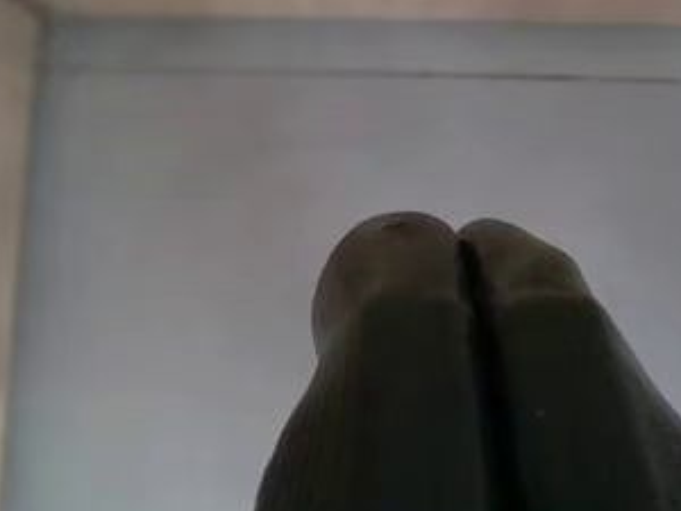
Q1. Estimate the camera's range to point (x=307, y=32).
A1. 26.1 in

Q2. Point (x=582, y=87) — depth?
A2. 25.4 in

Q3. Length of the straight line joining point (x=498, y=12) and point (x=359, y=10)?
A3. 3.7 in

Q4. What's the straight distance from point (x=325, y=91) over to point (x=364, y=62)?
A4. 1.4 in

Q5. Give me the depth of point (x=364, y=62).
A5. 26.0 in

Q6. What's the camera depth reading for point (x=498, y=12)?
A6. 23.6 in

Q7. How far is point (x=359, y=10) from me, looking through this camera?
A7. 24.1 in

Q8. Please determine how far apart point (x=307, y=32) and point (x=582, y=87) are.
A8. 8.0 in

